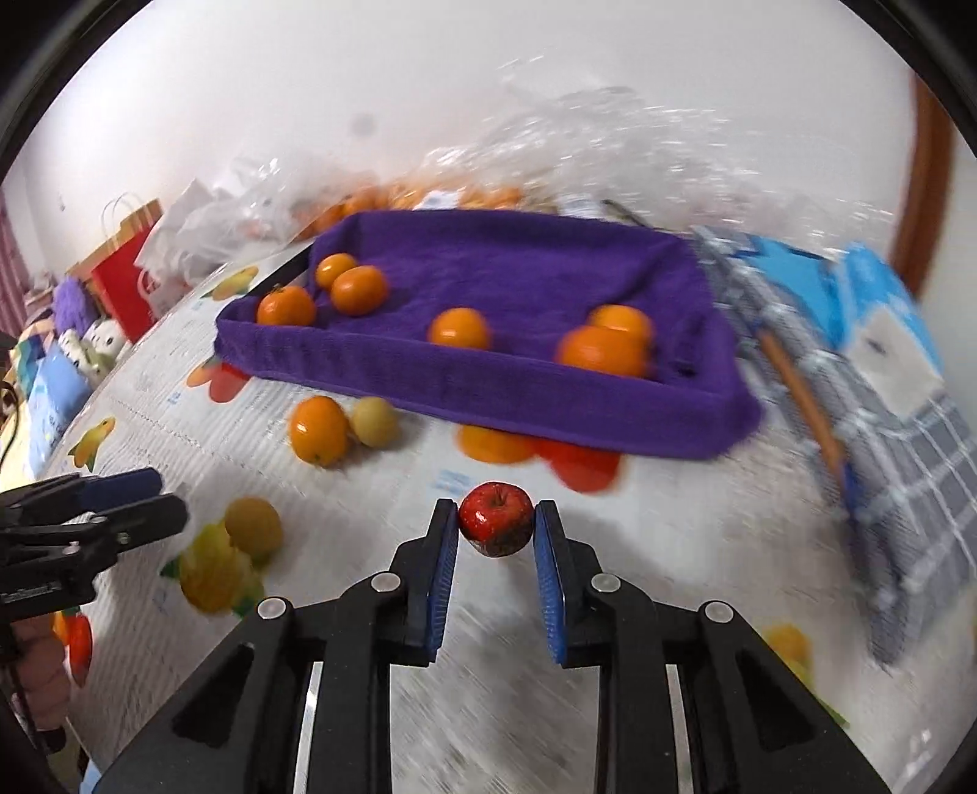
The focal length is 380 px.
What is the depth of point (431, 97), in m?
0.354
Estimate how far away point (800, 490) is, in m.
0.145
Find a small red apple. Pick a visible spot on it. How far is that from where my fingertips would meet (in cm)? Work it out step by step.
Where the fingertips would meet: at (498, 520), depth ≈ 12.9 cm
Small red apple: at (496, 511), depth ≈ 10.5 cm
Forward = object depth - fingertip depth = 10.5 - 12.9 = -2.4 cm
Right of the fingertips ≈ -0.1 cm
Down from the fingertips ≈ -0.9 cm
Distance = √(forward² + right² + down²) = √((-2.4)² + (-0.1)² + (-0.9)²) = 2.6 cm
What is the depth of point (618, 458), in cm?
17.0
